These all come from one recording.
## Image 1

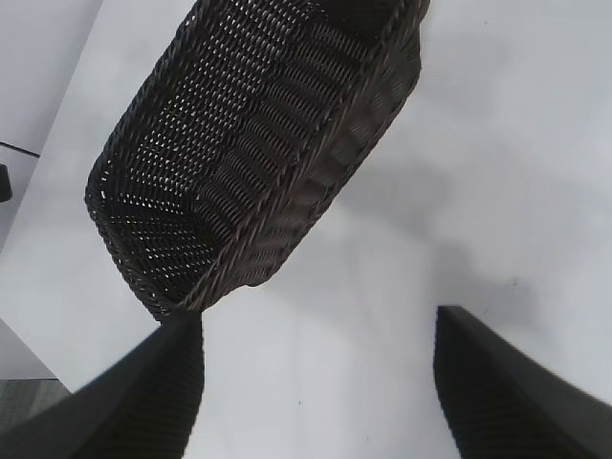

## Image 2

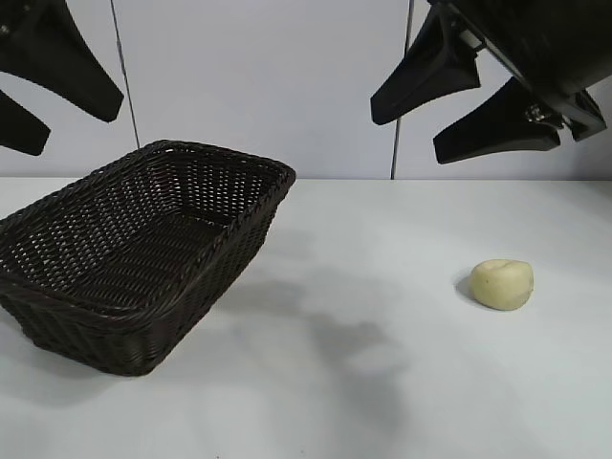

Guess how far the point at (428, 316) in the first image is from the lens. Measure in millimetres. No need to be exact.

The point at (428, 316) in the first image sits about 319 millimetres away.

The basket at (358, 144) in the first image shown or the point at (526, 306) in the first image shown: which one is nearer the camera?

the point at (526, 306) in the first image shown

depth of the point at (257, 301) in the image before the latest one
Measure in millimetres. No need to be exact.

Its depth is about 394 millimetres.

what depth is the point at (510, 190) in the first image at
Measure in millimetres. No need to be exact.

Approximately 315 millimetres.

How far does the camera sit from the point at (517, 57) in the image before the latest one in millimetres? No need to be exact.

338 millimetres or so.

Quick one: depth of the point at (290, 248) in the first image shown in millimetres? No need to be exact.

Approximately 374 millimetres.

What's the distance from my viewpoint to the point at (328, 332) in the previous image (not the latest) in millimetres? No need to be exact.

It's about 352 millimetres away.

